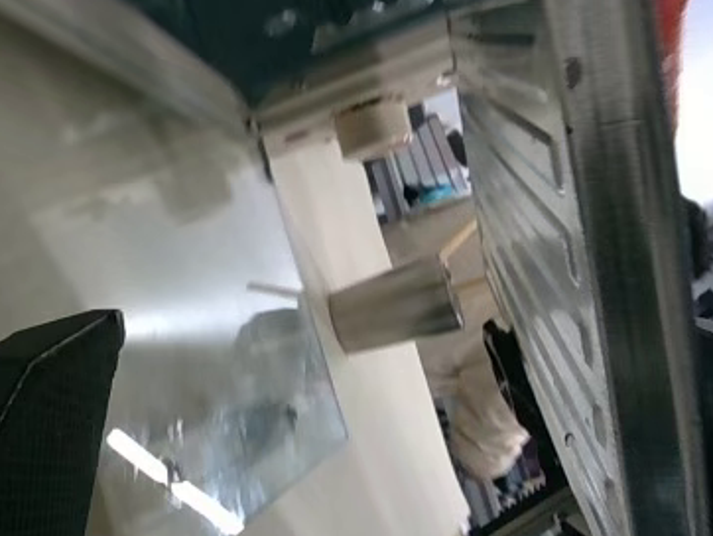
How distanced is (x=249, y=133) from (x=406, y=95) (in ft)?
0.271

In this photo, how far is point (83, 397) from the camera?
0.286ft

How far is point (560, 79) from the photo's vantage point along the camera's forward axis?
0.225ft

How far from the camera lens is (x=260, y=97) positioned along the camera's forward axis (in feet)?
1.295

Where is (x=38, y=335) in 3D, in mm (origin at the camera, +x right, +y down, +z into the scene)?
(-35, 7, 83)

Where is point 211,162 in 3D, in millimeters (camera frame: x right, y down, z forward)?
(-66, -48, 354)

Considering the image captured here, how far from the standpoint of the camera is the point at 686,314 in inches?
2.80

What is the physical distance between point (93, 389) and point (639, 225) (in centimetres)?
6.2

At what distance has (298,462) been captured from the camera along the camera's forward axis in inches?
13.72

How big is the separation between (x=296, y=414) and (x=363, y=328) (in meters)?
0.171

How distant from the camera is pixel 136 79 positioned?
0.273 metres

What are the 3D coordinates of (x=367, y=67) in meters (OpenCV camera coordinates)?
(0.005, -0.097, 0.380)

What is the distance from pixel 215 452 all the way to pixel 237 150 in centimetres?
17.0

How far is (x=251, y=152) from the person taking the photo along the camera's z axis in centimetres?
41.0

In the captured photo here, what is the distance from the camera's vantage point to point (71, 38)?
9.02 inches

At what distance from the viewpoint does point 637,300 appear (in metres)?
0.071
